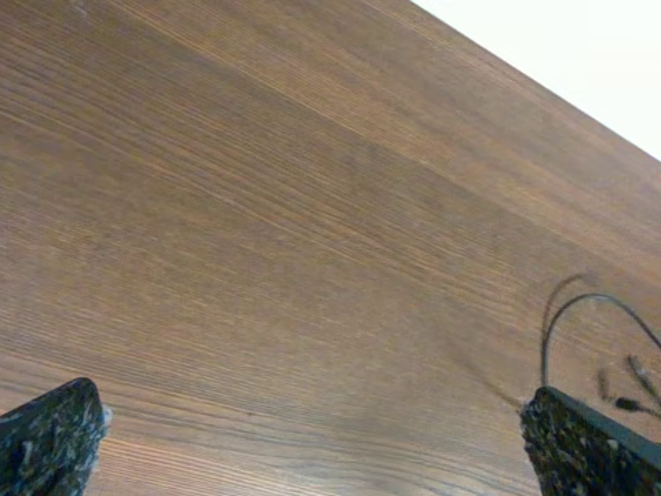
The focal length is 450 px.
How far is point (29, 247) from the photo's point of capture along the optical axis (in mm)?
288

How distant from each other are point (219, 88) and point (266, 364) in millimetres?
215

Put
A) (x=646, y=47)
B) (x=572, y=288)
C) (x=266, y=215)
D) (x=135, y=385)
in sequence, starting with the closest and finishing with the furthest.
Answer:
1. (x=135, y=385)
2. (x=266, y=215)
3. (x=646, y=47)
4. (x=572, y=288)

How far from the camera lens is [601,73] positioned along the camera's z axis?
43.9 centimetres

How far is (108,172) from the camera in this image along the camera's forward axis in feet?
1.02

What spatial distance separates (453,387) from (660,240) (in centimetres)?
32.6

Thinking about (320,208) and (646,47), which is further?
(646,47)

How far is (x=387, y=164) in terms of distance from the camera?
394 mm

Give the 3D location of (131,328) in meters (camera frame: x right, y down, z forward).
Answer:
(-0.138, 0.056, 0.306)

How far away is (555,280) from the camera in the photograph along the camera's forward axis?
0.45m

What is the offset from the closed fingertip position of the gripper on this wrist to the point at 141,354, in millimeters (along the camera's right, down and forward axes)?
(-129, 40, 211)

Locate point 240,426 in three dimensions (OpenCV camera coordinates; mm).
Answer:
(-66, 131, 325)

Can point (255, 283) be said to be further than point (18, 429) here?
Yes

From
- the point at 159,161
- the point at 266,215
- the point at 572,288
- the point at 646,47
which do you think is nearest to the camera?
the point at 159,161

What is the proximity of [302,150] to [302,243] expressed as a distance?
76mm

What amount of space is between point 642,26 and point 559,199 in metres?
0.16

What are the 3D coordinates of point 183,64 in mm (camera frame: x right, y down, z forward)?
(-112, -140, 338)

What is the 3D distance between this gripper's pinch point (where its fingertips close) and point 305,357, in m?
0.26

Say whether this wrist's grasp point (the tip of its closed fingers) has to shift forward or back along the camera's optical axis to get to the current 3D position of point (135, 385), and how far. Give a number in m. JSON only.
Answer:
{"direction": "forward", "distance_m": 0.208}

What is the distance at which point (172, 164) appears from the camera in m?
0.33

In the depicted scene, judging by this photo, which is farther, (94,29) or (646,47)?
(646,47)

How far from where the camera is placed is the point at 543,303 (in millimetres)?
442

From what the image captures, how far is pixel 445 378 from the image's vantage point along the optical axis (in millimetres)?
393

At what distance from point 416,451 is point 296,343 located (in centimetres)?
14.1

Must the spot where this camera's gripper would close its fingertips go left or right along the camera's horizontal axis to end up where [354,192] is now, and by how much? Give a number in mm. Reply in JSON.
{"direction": "right", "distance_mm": 23}

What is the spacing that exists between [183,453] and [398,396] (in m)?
0.17

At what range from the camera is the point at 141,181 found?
0.32 metres
